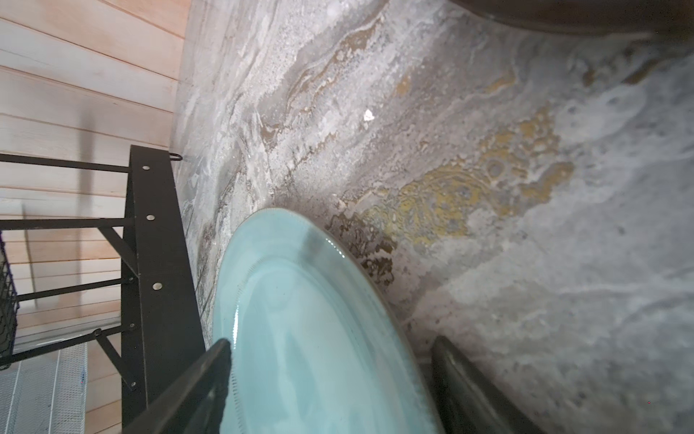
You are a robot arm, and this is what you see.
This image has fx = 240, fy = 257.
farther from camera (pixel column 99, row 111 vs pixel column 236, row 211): Pixel column 99, row 111.
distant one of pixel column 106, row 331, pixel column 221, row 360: Pixel column 106, row 331.
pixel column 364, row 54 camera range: 12.6 centimetres.
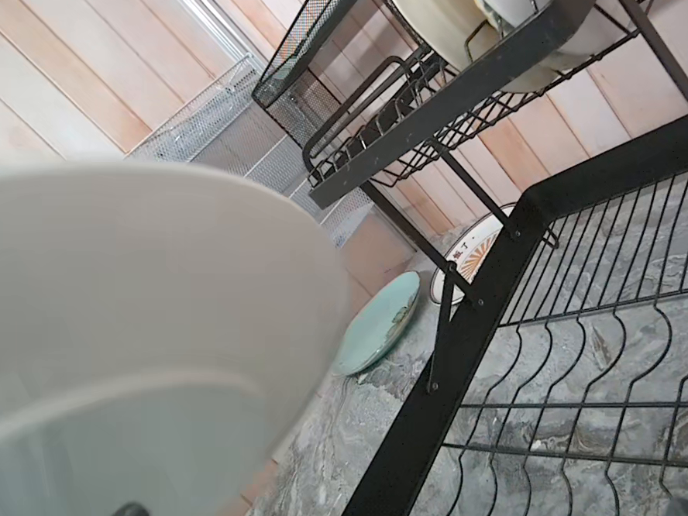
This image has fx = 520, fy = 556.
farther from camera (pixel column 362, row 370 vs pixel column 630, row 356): Pixel column 362, row 370.
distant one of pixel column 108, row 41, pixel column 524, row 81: Pixel column 108, row 41.
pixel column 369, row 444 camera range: 62.3 centimetres.
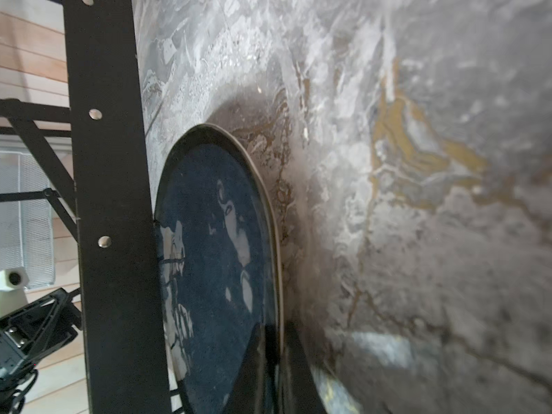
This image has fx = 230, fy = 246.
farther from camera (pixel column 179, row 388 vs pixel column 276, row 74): Pixel column 179, row 388.
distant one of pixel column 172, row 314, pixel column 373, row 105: Pixel column 172, row 314.
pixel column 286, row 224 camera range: 10.1 centimetres.
